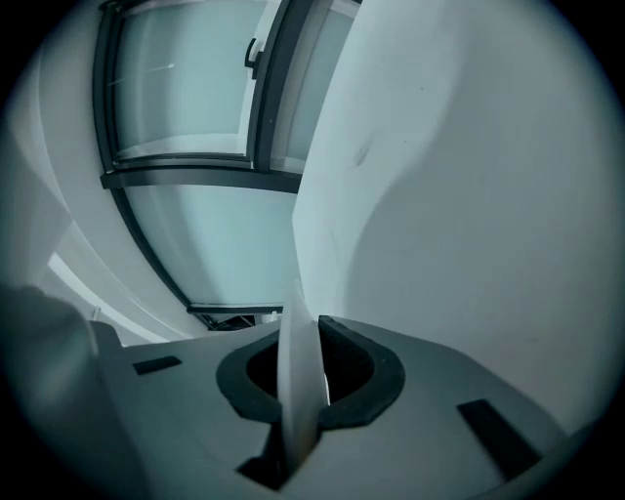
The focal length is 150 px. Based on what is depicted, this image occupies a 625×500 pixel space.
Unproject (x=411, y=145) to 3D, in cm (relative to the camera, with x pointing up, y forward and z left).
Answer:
(7.2, 8.2, -6.9)

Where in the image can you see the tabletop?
[470,195]

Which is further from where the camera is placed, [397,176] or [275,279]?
[275,279]

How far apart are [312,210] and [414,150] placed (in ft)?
0.695

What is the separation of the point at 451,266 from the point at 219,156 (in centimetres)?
76.5

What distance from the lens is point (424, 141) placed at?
0.071m

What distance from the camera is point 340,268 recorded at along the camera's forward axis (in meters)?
0.174

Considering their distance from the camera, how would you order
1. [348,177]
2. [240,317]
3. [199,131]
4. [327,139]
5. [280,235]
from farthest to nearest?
[240,317], [280,235], [199,131], [327,139], [348,177]

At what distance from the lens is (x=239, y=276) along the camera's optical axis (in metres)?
1.186

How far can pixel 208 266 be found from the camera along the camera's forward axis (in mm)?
1014

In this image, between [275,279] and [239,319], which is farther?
[239,319]

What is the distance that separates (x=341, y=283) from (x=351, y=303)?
0.028 meters

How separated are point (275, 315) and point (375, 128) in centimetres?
101.9

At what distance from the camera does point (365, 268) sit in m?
0.132

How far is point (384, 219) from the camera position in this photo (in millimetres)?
111

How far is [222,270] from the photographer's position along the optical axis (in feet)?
3.543

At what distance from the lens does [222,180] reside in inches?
21.15

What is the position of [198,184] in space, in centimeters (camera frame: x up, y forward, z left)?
(27.2, 51.6, 50.1)
